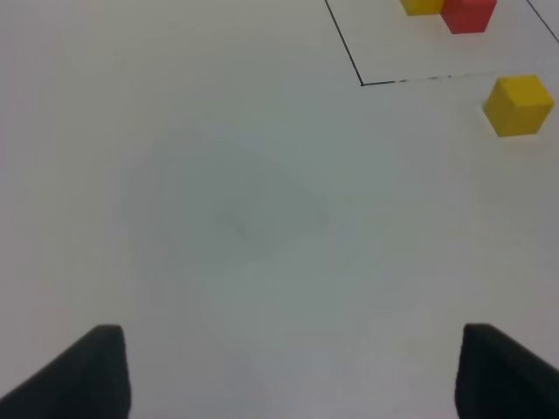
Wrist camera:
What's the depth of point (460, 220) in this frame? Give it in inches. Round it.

18 in.

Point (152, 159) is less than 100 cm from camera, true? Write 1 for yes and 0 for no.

1

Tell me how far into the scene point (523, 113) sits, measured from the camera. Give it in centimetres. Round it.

49 cm.

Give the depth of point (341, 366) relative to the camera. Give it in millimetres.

366 mm.

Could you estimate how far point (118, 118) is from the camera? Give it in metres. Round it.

0.50 m.

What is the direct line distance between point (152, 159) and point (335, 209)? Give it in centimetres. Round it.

17 cm.

